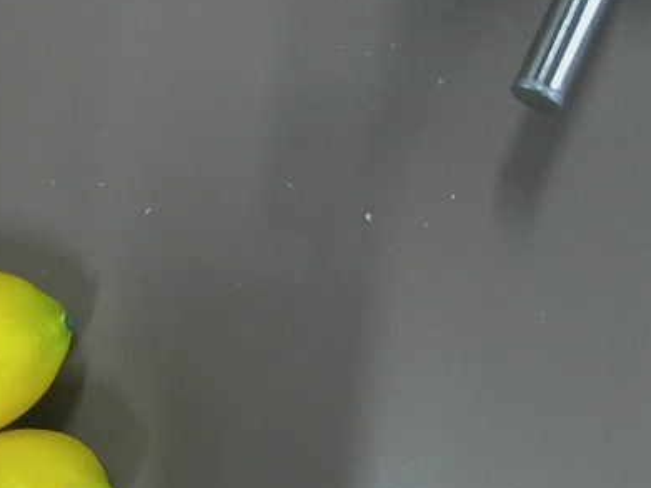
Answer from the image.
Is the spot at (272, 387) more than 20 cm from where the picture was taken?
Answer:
yes
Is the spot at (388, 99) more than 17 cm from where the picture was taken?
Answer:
yes
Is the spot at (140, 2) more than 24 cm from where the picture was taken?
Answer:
yes
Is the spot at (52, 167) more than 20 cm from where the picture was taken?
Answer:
yes
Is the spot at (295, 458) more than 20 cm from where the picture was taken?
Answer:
yes
